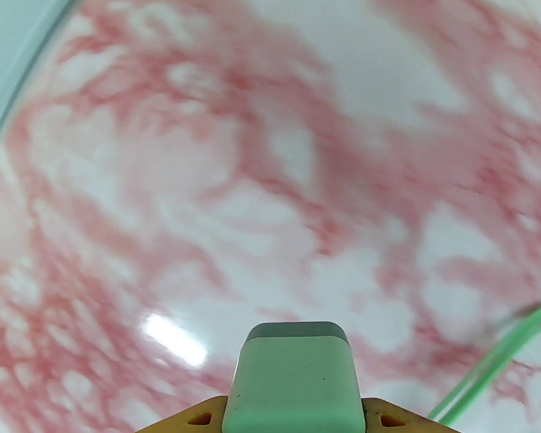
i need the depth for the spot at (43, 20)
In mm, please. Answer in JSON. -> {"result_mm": 165}
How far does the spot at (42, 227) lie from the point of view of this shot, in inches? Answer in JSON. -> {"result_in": 7.1}
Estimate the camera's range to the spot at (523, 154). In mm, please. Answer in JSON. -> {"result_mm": 158}
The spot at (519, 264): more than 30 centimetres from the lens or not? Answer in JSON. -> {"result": false}
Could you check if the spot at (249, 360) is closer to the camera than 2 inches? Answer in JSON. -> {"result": false}
